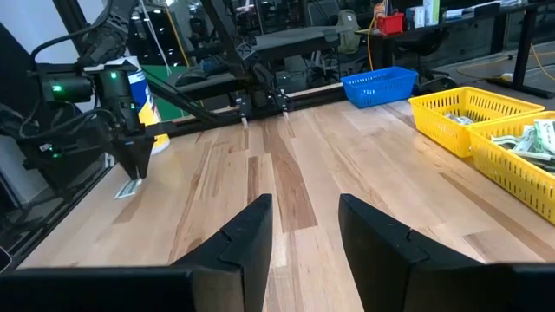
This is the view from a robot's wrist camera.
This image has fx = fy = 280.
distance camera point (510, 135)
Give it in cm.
36.0 centimetres
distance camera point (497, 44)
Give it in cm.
423.7 centimetres
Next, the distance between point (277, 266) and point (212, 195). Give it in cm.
19.3 centimetres
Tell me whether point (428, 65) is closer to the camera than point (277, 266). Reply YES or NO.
NO
